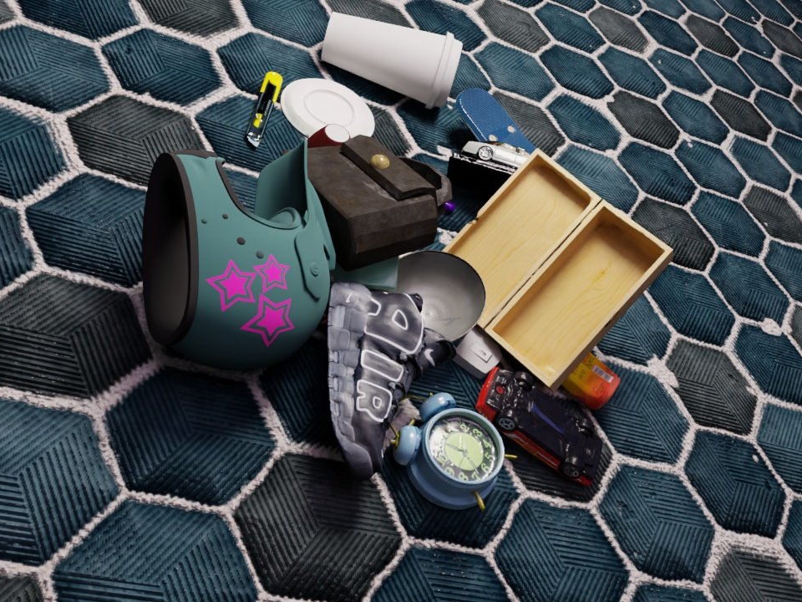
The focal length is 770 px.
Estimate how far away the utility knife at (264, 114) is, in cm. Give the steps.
Opposite edges: (277, 72), (251, 148)
Actual span parallel to the image plane ≈ 12.2 cm
Span in the image = √((277 - 251)² + (148 - 72)²) = 80 px
Depth = focal length · actual span / span in the image = 770 · 12.2 / 80 = 117.4 cm
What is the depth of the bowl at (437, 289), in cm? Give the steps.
Opposite edges: (448, 253), (448, 340)
Actual span parallel to the image plane ≈ 11.8 cm
Span in the image = 340 - 253 = 87 px
Depth = focal length · actual span / span in the image = 770 · 11.8 / 87 = 104.4 cm
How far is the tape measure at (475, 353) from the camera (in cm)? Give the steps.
Opposite edges: (463, 337), (496, 366)
Actual span parallel to the image plane ≈ 6.0 cm
Span in the image = √((496 - 463)² + (366 - 337)²) = 44 px
Depth = focal length · actual span / span in the image = 770 · 6.0 / 44 = 105.0 cm
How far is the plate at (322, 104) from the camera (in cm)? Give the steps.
Opposite edges: (280, 107), (370, 108)
Actual span parallel to the image plane ≈ 14.4 cm
Span in the image = √((370 - 280)² + (108 - 107)²) = 90 px
Depth = focal length · actual span / span in the image = 770 · 14.4 / 90 = 123.2 cm
